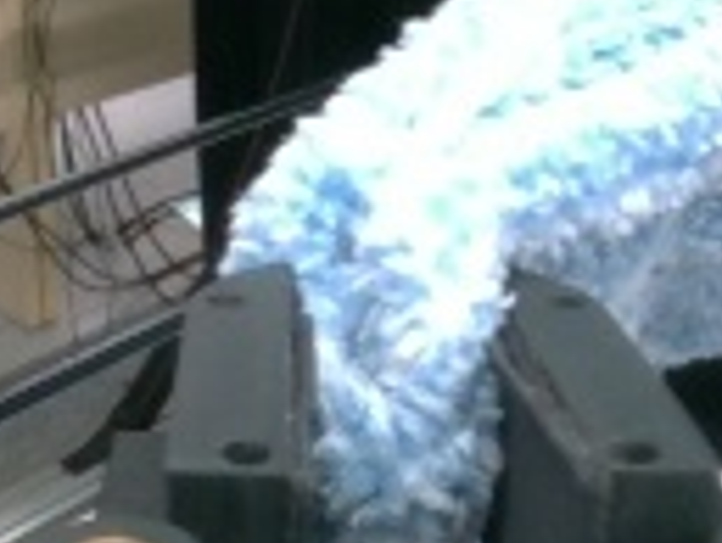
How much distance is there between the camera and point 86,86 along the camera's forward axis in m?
1.68

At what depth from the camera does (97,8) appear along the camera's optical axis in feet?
5.37

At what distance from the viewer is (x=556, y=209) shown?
0.11 meters

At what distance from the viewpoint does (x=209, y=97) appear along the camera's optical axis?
1.49 metres

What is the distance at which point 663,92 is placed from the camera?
0.13 m

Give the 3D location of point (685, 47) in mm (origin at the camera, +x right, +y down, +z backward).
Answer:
(35, -24, -135)

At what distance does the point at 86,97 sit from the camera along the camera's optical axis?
1.68 metres

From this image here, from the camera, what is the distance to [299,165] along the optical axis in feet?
0.36

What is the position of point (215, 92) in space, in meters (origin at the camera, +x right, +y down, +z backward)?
(-0.182, -0.220, -1.490)

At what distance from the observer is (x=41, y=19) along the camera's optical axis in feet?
5.12

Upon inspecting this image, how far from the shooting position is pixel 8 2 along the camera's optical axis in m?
1.53
